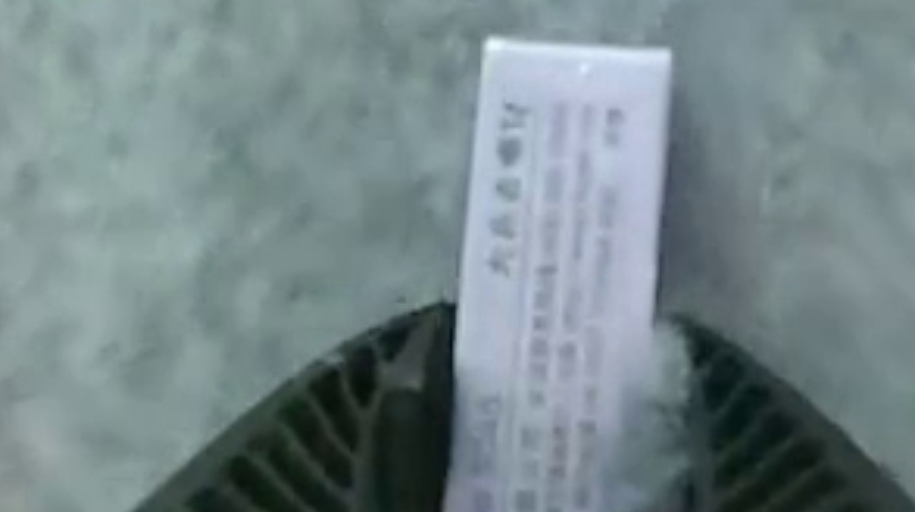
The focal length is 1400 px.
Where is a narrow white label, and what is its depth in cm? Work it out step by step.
Location: (548, 426)
Endpoints: (455, 419), (642, 436)
Span in the image = sqrt((642 - 455)^2 + (436 - 419)^2) = 188 px
Actual span: about 1.7 cm
Depth = focal length * actual span / span in the image = 1400 * 1.7 / 188 = 12.7 cm
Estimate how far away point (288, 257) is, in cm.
14.9
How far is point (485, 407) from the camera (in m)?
0.12
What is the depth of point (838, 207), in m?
0.14
